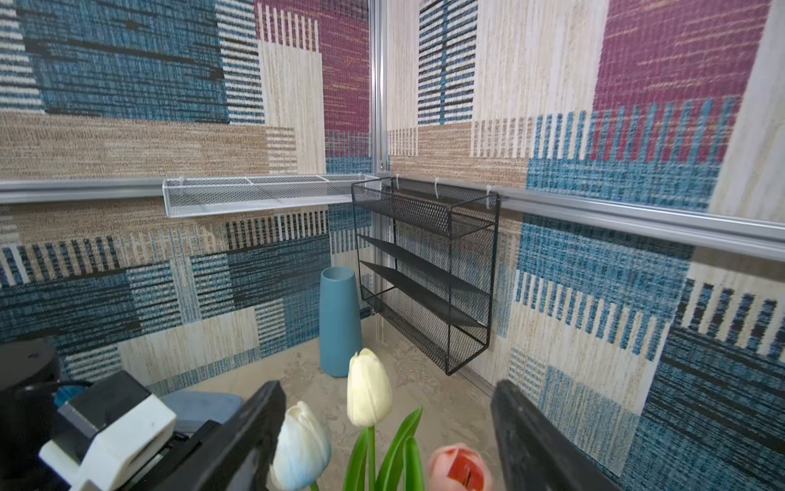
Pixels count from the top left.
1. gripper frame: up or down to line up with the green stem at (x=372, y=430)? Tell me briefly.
It's down in the gripper's frame.
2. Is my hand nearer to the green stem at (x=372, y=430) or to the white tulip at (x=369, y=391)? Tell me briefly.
closer: the white tulip
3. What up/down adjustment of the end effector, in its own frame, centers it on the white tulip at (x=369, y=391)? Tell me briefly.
Shift 8.2 cm down.
